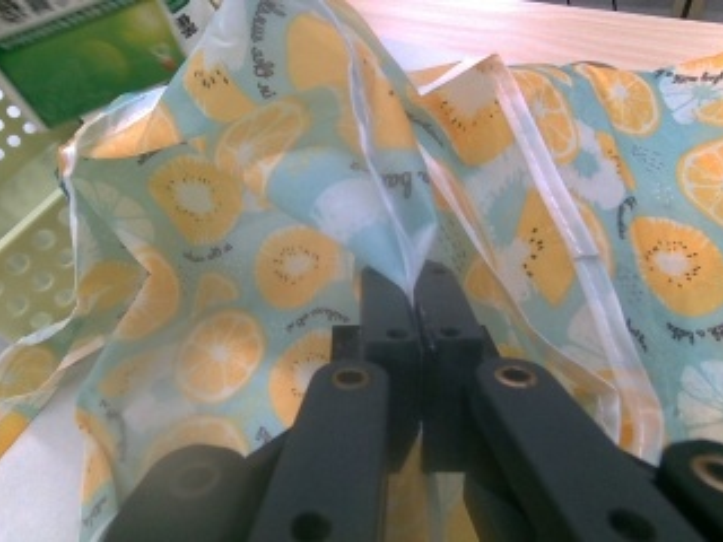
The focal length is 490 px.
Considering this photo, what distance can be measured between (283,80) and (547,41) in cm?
28.6

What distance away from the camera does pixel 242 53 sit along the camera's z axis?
0.468 feet

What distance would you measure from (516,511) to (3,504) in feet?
0.86

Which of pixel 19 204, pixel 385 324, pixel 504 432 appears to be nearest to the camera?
pixel 504 432

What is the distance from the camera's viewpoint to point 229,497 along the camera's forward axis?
0.176ft

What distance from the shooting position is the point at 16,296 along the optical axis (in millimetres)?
221

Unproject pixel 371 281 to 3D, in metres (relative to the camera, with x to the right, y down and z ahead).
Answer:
(0.002, 0.002, 0.112)

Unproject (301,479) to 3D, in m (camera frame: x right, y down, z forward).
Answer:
(-0.006, 0.023, 0.053)

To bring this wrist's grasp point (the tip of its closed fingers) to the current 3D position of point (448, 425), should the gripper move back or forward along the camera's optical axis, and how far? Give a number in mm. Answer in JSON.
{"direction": "back", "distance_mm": 30}

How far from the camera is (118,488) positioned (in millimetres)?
216

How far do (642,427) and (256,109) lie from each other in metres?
0.17

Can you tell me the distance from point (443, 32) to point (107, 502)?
38.3 cm

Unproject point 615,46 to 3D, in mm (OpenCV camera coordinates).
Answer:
(176, -156, 338)

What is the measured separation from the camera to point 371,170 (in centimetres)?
12.6

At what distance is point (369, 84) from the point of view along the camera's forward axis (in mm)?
137

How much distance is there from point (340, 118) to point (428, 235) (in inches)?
1.72

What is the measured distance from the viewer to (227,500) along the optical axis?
0.175 ft

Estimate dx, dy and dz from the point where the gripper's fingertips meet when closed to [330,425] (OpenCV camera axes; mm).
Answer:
(-12, 13, -51)

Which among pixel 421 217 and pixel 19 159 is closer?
pixel 421 217

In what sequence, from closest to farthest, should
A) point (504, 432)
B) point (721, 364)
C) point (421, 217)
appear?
point (504, 432) < point (421, 217) < point (721, 364)

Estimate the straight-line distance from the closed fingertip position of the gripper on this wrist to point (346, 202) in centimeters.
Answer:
3.4

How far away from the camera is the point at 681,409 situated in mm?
202

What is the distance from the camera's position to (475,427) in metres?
0.07

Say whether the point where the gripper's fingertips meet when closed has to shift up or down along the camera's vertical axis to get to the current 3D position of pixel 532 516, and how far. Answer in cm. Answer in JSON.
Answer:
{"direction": "down", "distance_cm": 2.1}

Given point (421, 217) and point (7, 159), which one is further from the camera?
point (7, 159)

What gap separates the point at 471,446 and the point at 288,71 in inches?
4.52

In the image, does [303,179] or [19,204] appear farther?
[19,204]
